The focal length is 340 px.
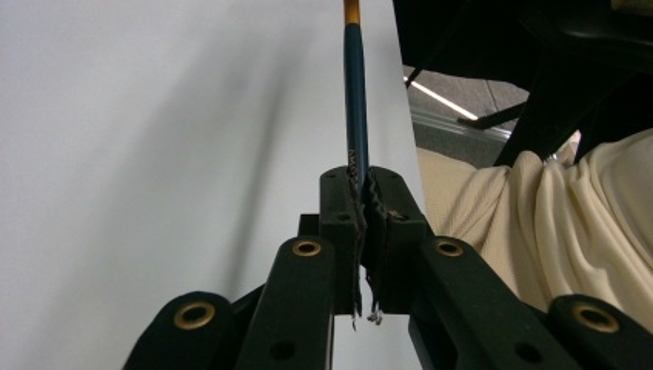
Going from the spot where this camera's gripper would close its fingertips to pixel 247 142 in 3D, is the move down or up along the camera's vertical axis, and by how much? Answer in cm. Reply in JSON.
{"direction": "up", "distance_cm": 3.9}

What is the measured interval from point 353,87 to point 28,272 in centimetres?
18.2

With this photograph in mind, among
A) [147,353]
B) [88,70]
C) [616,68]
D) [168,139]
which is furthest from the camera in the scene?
[616,68]

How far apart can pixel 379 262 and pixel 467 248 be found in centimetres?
2.1

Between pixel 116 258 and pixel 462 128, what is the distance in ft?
4.40

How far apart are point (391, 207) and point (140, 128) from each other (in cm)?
21.7

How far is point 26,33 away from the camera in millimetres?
277

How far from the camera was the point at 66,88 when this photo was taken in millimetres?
247

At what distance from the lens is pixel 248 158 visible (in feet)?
0.79

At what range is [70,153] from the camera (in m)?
0.21

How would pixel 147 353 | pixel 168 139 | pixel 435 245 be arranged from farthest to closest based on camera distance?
pixel 168 139 > pixel 435 245 > pixel 147 353

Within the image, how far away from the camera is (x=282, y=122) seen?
0.27m

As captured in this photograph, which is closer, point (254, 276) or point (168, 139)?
point (254, 276)

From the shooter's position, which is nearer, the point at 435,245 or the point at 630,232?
the point at 435,245

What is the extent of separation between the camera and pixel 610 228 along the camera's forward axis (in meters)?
0.24

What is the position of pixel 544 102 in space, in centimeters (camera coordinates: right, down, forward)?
(26.3, -10.0, 40.1)

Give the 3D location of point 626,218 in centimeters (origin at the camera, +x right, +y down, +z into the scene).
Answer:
(22.1, 2.4, 24.5)

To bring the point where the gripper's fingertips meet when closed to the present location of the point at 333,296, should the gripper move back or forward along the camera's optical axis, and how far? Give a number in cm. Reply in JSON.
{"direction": "back", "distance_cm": 5.2}

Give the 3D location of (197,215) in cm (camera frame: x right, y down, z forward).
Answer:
(-7.8, 1.8, 20.3)

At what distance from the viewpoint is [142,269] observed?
177 millimetres

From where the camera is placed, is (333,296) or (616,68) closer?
(333,296)

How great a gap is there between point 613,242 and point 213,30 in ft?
1.26

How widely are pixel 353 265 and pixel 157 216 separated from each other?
0.518 feet

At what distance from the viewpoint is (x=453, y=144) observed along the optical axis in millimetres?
1262

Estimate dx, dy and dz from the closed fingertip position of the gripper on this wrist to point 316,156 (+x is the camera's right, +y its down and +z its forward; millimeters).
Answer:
(-17, -30, 141)

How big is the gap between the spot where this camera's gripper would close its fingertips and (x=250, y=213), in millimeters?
114

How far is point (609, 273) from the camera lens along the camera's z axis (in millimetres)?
217
